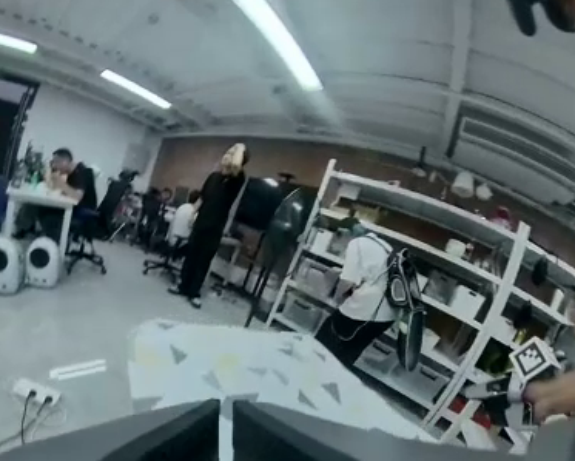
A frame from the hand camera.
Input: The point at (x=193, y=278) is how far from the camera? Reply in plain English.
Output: Estimated at 2.33 m.
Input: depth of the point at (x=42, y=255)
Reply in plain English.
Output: About 1.22 m from the camera.
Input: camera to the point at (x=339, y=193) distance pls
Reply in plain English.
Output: It's about 2.86 m away.
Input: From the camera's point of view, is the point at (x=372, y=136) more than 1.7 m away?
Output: Yes
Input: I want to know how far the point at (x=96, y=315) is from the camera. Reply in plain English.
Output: Roughly 1.27 m.
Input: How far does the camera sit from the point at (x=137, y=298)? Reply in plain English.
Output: That's 1.85 m.
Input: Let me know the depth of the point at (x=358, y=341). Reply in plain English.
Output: 1.66 m.
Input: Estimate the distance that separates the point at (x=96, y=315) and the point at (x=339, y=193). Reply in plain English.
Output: Roughly 2.76 m in a straight line.
